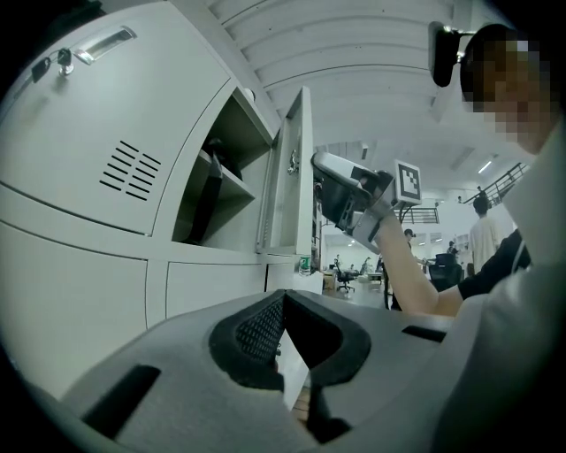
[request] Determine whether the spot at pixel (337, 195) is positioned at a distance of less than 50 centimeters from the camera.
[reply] yes
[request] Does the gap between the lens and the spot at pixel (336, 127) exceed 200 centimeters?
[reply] no
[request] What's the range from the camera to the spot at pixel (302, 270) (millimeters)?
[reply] ~765 millimeters
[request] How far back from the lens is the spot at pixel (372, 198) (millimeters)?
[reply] ~176 millimeters
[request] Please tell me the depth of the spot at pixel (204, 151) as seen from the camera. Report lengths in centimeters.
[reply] ~25.4 centimeters
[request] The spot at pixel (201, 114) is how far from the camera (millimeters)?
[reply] ~185 millimeters
